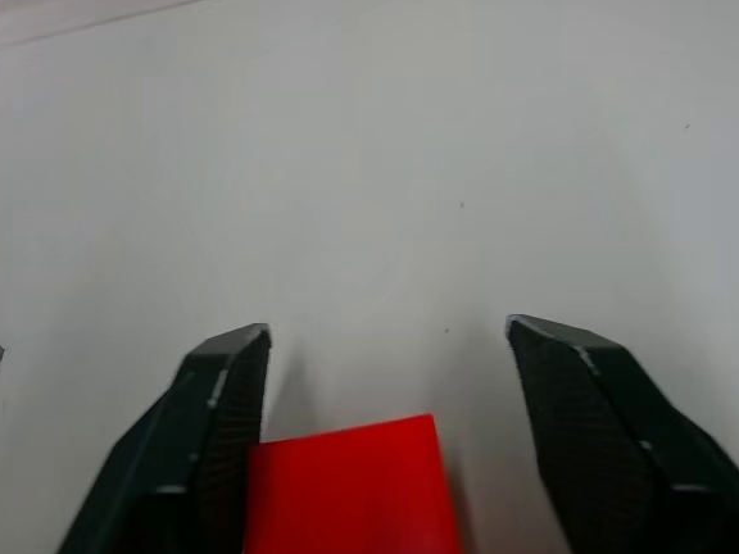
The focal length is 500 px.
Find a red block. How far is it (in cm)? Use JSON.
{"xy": [354, 514], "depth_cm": 6.8}
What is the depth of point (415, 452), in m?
0.072
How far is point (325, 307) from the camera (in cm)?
12.3
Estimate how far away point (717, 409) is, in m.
0.086
